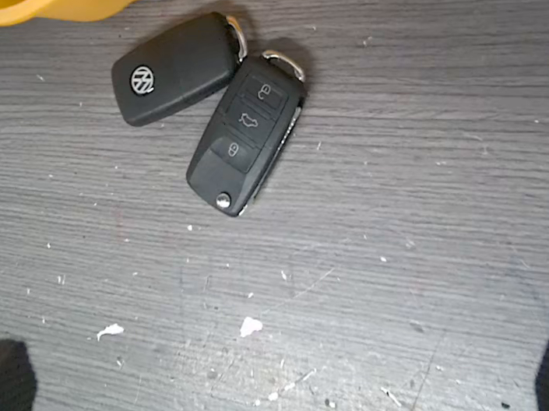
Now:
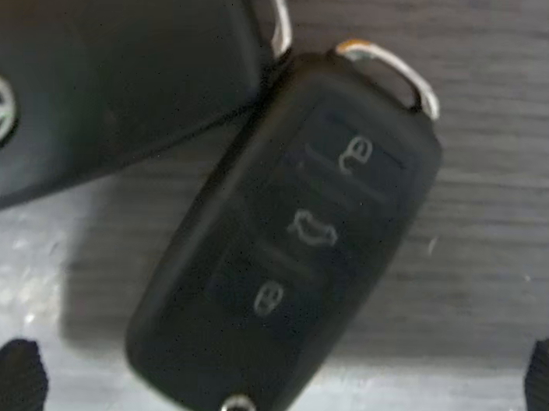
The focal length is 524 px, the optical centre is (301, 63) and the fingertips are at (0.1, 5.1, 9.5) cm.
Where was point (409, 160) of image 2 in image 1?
[285, 94]
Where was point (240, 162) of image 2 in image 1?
[223, 96]
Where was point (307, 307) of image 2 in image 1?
[247, 154]
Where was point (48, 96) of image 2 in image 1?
[163, 74]
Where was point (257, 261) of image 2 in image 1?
[228, 134]
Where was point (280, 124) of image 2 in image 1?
[236, 82]
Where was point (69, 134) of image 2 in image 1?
[170, 88]
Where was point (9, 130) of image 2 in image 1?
[152, 87]
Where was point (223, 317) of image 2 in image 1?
[216, 158]
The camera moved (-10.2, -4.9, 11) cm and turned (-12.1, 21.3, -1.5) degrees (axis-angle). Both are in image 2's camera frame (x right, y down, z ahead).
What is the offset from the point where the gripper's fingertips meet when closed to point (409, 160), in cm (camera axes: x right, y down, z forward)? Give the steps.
Match in image 1: (285, 94)
Lens distortion: small
With the camera's turn undone = (285, 94) rotated by (12.1, -21.3, 1.5) degrees = (77, -24)
Shift in x = 77 − 409 = -332 px
Pixels from centre = 77 − 301 = -224 px
Depth = (focal length × move right − pixels from centre × move ahead) ÷ shift = (524 × (-10.2) − (-224) × 11) ÷ (-332) = (-5344.8 − (-2464)) ÷ (-332) = -2880.8 ÷ (-332) = 8.7 cm
Right of the camera = (x − centre x) × depth ÷ focal length = (409 − 301) × 8.7 ÷ 524 = 1.8 cm
Down from the camera = (y − centre y) × depth ÷ focal length = (160 − 63) × 8.7 ÷ 524 = 1.6 cm
Offset = (right, down, depth) − fingertips = (1.8, 1.6, 8.7) − (0.1, 5.1, 9.5) = (1.7, -3.5, -0.8) cm
If I closed now, would that point be between the fingertips? no
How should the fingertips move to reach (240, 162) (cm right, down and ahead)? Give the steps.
Match in image 1: (223, 96)
Lens distortion: small
With the camera's turn undone = (223, 96) rotated by (12.1, -21.3, 1.5) degrees = (-1, -25)
Shift in x = -1 − 240 = -241 px
Pixels from centre = -1 − 301 = -302 px
Depth = (focal length × move right − pixels from centre × move ahead) ÷ shift = (524 × (-10.2) − (-302) × 11) ÷ (-241) = (-5344.8 − (-3322)) ÷ (-241) = -2022.8 ÷ (-241) = 8.4 cm
Right of the camera = (x − centre x) × depth ÷ focal length = (240 − 301) × 8.4 ÷ 524 = -1.0 cm
Down from the camera = (y − centre y) × depth ÷ focal length = (162 − 63) × 8.4 ÷ 524 = 1.6 cm
Offset = (right, down, depth) − fingertips = (-1.0, 1.6, 8.4) − (0.1, 5.1, 9.5) = (-1.1, -3.5, -1.1) cm
If I closed now, would that point be between the fingertips? no
